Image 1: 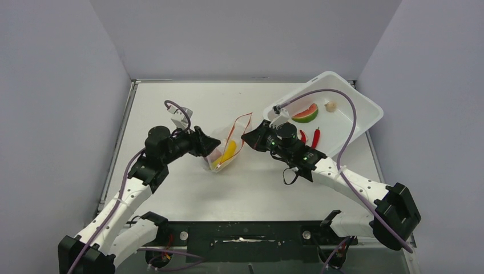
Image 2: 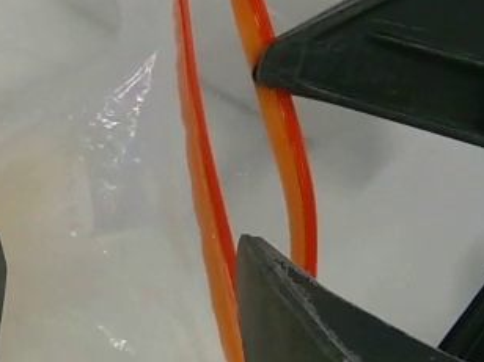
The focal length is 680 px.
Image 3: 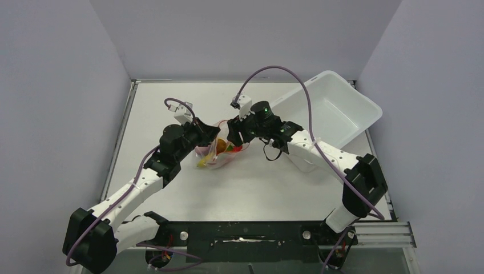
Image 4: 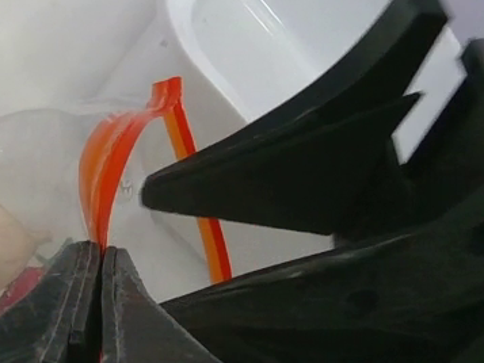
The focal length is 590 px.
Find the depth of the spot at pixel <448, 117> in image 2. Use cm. The depth is 22.7 cm.
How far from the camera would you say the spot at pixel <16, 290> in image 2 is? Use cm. Around 36.3 cm.
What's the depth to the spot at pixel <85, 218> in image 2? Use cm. Roughly 40.6 cm.
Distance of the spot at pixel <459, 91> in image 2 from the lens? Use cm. That's 22.6 cm.
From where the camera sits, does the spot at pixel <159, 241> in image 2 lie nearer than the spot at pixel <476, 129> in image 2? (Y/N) N
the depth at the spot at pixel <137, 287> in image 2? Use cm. The camera is 41.2 cm from the spot at pixel <137, 287> in image 2.
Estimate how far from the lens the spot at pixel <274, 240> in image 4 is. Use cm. The spot at pixel <274, 240> in image 4 sits about 42.2 cm away.
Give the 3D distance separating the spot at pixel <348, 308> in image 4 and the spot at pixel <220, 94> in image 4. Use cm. Best guess: 20.8 cm.
